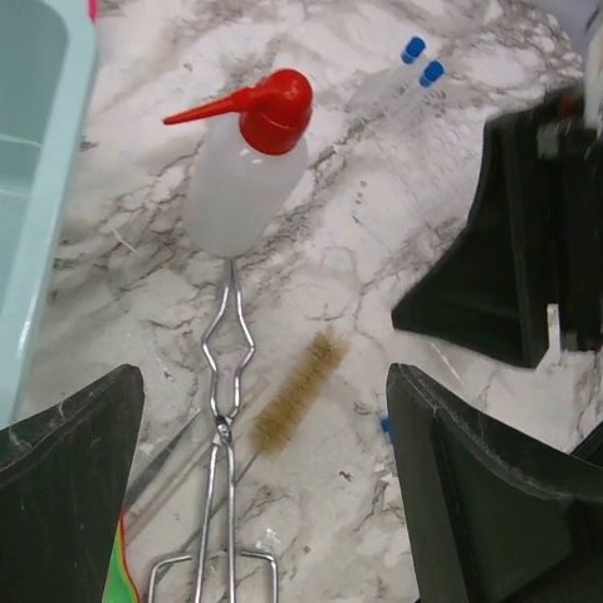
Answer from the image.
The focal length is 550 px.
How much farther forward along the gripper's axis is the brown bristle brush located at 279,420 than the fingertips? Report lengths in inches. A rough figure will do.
Something like 4 in.
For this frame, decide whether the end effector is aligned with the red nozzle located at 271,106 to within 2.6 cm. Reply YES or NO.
YES
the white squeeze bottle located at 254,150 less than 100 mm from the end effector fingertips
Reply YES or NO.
NO
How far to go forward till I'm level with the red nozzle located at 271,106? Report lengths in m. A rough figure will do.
Something like 0.16 m.
